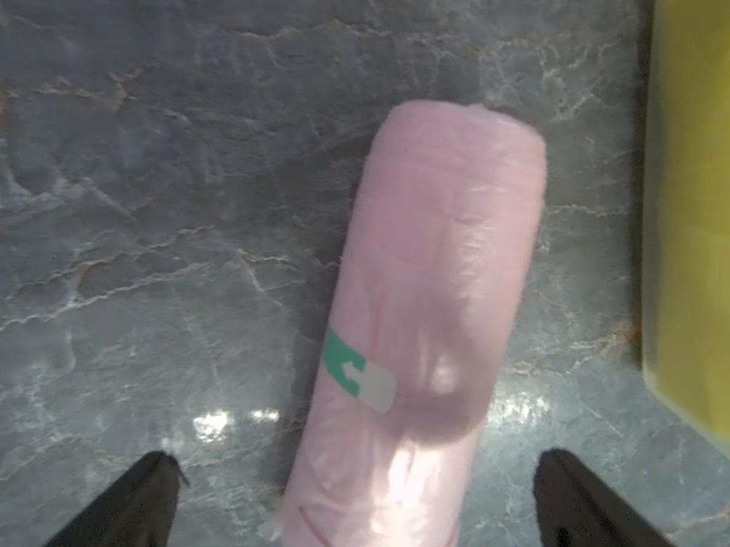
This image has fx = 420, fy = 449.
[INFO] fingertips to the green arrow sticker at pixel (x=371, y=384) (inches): 0.8
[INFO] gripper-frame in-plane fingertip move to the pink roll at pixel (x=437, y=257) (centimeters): 2.0 right; 4.2 up
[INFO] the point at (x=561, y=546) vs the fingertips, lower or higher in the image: lower
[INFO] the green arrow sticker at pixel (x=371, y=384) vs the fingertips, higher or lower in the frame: higher
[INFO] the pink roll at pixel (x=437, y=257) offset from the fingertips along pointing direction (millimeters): 20
